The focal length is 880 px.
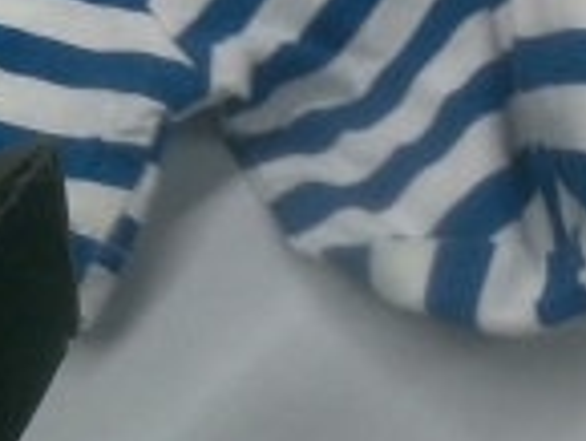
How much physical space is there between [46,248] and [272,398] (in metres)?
0.057

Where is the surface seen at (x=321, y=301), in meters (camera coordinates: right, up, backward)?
(0.005, -0.013, -0.147)

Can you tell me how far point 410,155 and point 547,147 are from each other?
32mm

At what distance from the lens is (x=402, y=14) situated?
0.173m

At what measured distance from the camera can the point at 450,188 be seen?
0.155m

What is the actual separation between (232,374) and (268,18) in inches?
2.80

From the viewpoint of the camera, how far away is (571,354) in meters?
0.140

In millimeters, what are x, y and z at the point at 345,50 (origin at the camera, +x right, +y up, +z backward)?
(11, 34, -174)

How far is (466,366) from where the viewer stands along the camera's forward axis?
5.49 inches

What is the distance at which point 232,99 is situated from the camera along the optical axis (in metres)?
0.161

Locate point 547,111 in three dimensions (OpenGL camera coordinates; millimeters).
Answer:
(40, 17, -132)

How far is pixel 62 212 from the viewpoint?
3.77 inches

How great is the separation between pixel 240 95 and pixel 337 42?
0.031 metres

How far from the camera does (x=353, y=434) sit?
135 mm

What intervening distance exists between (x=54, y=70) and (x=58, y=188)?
74 millimetres

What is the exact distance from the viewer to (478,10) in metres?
0.170

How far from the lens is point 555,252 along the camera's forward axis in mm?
135

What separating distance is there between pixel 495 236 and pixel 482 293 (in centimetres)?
1.6
